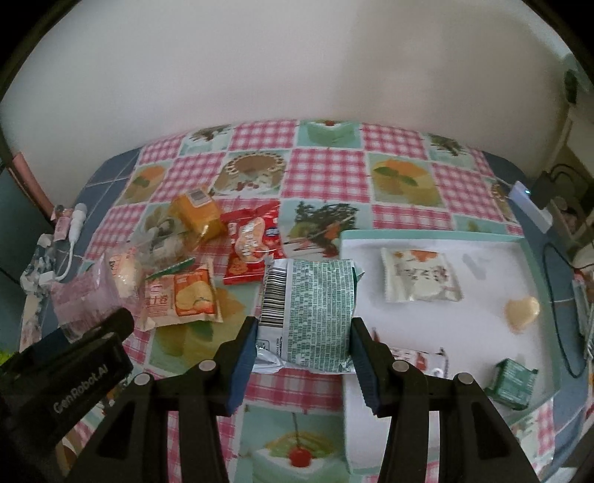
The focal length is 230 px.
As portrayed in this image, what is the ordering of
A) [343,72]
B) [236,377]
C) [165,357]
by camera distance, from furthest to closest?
1. [343,72]
2. [165,357]
3. [236,377]

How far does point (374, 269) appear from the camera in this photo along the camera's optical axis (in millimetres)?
234

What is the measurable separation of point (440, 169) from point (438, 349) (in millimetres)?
302

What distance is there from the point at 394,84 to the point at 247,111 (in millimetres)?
309

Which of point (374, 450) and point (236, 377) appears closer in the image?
point (236, 377)

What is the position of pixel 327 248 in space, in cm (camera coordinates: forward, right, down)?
(25.6, 2.9, -1.5)

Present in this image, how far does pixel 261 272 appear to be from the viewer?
0.237m

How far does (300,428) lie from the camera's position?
16.2 centimetres

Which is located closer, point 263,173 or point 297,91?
point 263,173

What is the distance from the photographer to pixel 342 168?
328 millimetres

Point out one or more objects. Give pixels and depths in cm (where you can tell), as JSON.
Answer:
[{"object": "tray", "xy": [535, 282]}, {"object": "orange wrapped cake", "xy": [198, 213], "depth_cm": 24.8}, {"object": "orange-and-white biscuit packet", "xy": [182, 296], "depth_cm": 20.1}, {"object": "red crisp-foil packet", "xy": [252, 241], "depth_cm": 22.7}, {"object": "white square sachet", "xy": [421, 274], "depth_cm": 20.7}, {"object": "green-and-silver foil packet", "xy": [310, 311], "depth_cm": 11.4}]

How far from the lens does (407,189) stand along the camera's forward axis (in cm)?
30.0

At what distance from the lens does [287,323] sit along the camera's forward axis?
0.368ft

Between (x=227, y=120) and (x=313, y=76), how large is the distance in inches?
8.45

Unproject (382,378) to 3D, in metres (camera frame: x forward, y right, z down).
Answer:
(0.069, 0.028, 0.040)

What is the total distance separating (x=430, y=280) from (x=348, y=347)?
0.476ft

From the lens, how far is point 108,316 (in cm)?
10.2

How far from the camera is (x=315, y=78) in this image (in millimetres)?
336
